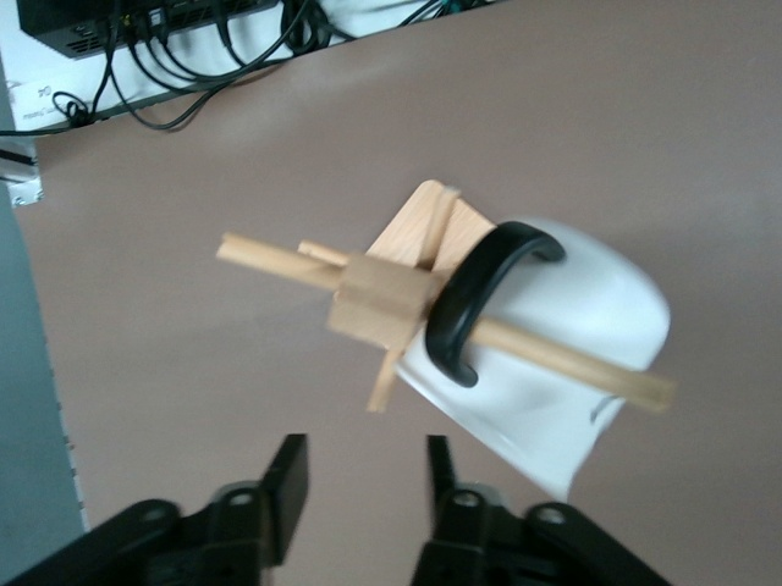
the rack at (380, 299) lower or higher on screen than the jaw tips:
Higher.
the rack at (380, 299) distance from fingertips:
0.067 m.
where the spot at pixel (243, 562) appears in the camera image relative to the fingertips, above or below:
Below.
